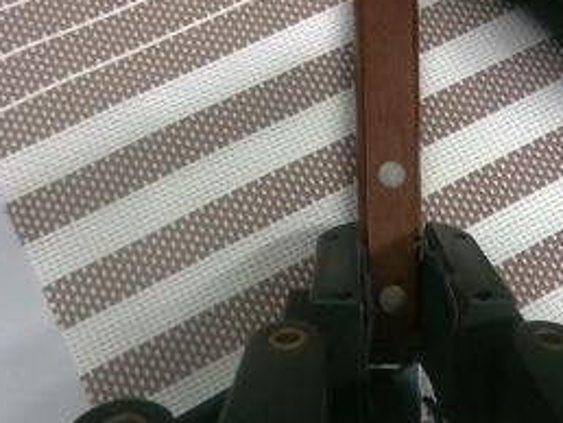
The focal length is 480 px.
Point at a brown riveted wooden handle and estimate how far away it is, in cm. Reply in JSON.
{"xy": [382, 149], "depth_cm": 9.7}
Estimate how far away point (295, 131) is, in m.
0.118
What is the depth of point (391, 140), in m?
0.097
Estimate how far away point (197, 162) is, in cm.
11.6
